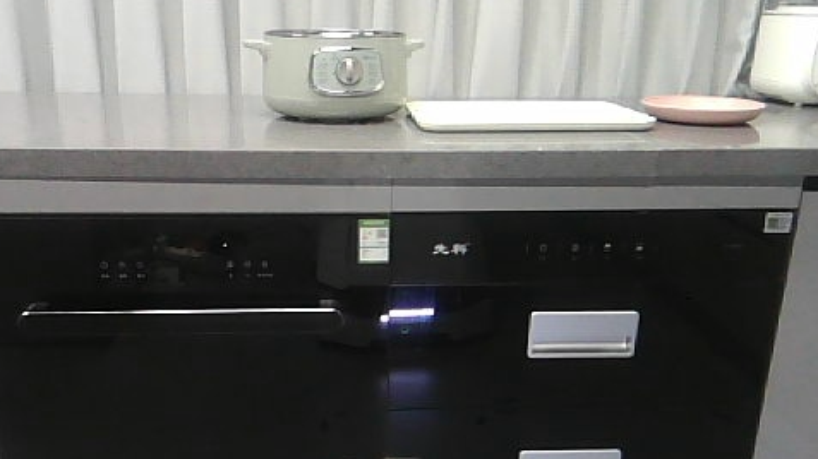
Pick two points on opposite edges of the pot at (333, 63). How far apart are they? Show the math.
True size ≈ 13.4 cm
Opposite edges: (333, 29), (333, 120)
Size in the image = 120 - 29 = 91 px
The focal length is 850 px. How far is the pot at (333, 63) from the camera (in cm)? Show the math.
Depth = focal length · true size / size in the image = 850 · 13.4 / 91 = 125.2 cm
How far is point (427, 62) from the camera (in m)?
1.710
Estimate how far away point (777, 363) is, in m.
1.303
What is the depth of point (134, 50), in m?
1.692
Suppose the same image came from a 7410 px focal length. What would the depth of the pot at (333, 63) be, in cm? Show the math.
Depth = focal length · true size / size in the image = 7410 · 13.4 / 91 = 1091.1 cm
